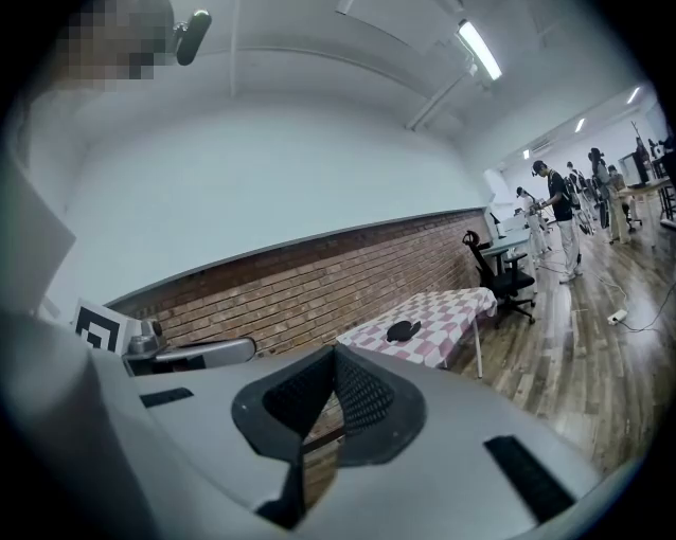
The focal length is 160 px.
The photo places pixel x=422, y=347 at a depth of 0.6 m.
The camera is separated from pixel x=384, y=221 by 1.2 m.
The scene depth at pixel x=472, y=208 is 1.9 m.
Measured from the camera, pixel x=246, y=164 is 0.9 m away.
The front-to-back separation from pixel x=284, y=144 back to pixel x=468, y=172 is 1.3 m.
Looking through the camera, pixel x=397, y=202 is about 1.3 m away.
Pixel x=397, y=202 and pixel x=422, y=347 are 1.2 m apart.
